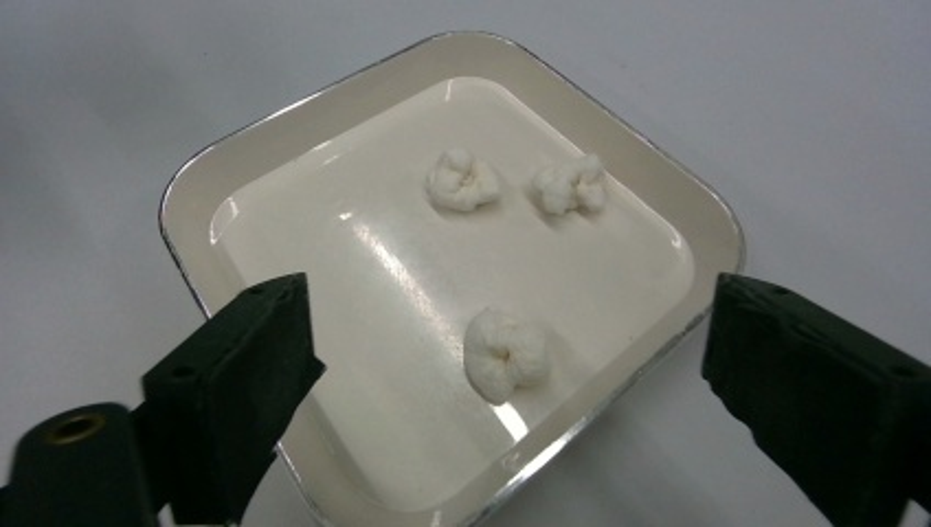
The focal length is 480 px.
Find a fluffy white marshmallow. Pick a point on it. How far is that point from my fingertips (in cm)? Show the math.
Where the fingertips would meet: at (502, 290), depth ≈ 11.2 cm
Fluffy white marshmallow: at (464, 187), depth ≈ 16.6 cm
Ahead = object depth - fingertip depth = 16.6 - 11.2 = 5.4 cm
Right of the fingertips ≈ -0.9 cm
Down from the fingertips ≈ -3.3 cm
Straight-line distance = √(ahead² + right² + down²) = √(5.4² + (-0.9)² + (-3.3)²) = 6.4 cm
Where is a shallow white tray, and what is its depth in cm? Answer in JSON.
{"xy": [299, 198], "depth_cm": 17.8}
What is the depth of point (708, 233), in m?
0.155
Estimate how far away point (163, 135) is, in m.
0.199
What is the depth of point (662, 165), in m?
0.163
